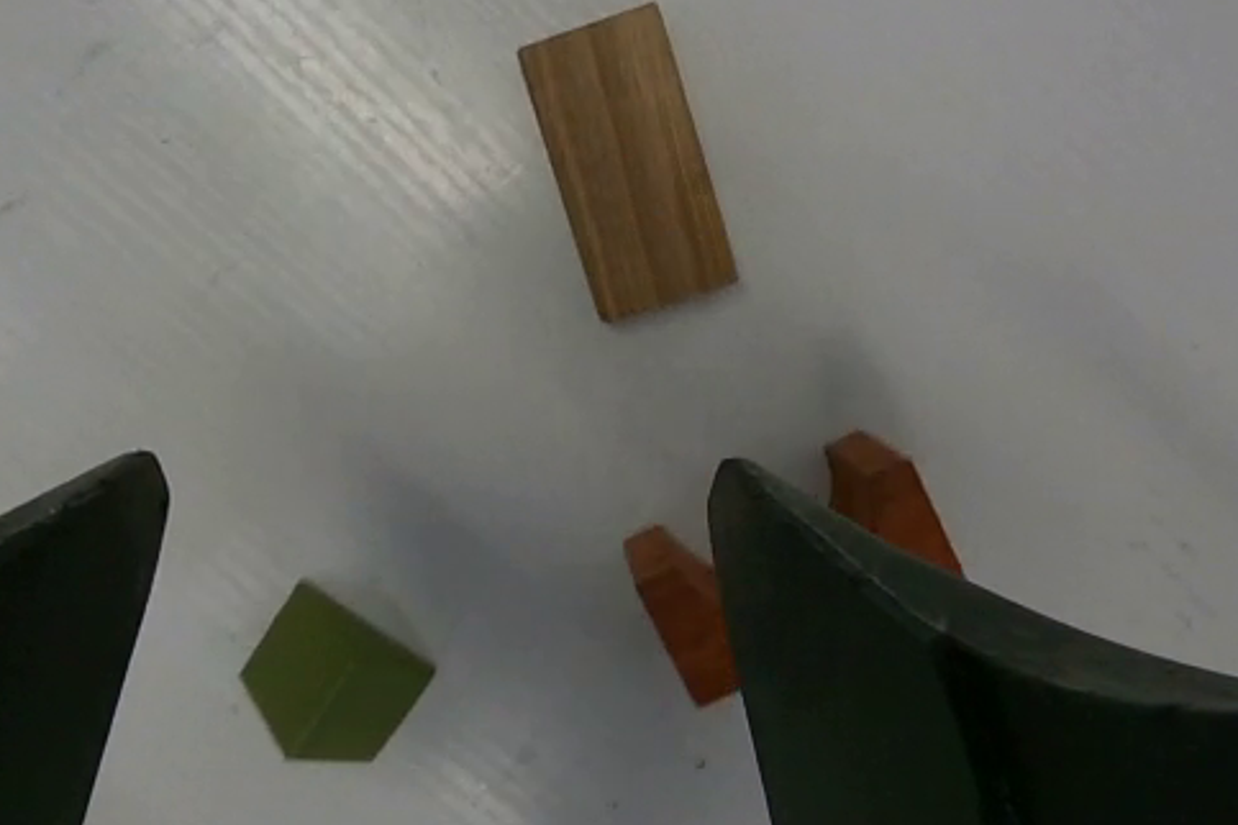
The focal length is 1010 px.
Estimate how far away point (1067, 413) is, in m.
0.220
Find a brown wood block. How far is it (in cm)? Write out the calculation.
Location: (680, 590)
Endpoints: (649, 529), (730, 692)
Span in pixels = sqrt((730 - 649)^2 + (692 - 529)^2) = 182 px
True span ≈ 3.8 cm
Distance = focal length * true span / span in pixels = 1010 * 3.8 / 182 = 21.1 cm
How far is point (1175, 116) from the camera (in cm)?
21.1
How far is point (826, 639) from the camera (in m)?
0.099
